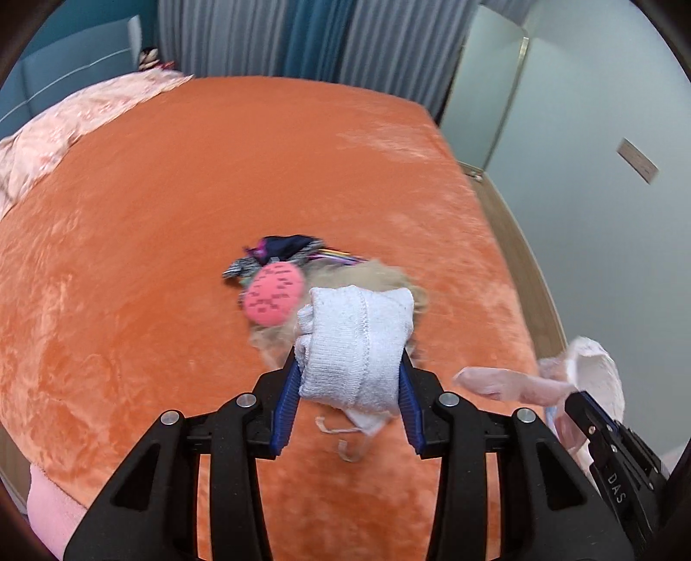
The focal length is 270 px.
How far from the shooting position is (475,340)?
1.104 feet

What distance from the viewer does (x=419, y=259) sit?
414 mm

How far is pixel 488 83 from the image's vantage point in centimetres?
139.0

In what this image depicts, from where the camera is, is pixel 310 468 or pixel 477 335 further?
pixel 477 335

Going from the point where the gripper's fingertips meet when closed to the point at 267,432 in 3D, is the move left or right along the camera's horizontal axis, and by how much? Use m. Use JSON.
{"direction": "left", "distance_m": 0.022}

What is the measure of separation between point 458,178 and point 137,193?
2.590ft

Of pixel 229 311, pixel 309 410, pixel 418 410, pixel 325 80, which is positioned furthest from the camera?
pixel 325 80

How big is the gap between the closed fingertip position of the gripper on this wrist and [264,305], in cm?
15.8

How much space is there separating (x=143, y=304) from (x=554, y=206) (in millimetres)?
1719

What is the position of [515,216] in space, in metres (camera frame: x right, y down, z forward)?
(1.122, -0.421, 1.476)

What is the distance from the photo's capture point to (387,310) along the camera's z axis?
0.116 m

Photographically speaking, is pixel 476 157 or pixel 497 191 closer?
pixel 497 191

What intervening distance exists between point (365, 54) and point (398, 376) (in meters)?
2.013

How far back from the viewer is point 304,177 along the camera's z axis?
50.3cm

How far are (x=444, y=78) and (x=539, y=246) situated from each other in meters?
1.335

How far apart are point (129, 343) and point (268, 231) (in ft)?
0.858

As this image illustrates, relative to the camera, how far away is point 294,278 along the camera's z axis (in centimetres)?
28.1

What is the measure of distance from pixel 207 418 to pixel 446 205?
0.578m

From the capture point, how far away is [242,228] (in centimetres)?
38.8

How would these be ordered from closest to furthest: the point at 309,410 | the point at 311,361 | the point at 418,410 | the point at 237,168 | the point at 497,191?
the point at 418,410 < the point at 311,361 < the point at 309,410 < the point at 237,168 < the point at 497,191

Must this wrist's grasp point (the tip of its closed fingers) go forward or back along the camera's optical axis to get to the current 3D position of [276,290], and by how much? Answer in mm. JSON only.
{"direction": "forward", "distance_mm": 138}

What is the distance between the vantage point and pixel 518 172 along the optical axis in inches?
56.75

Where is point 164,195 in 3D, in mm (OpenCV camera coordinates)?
(-350, -163, 406)

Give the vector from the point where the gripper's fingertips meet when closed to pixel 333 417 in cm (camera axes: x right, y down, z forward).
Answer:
(-1.3, 10.6, 11.6)

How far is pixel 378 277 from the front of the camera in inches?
10.69

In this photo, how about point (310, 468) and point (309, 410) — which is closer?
point (310, 468)

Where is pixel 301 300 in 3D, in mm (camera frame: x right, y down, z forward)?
(-47, 21, 277)
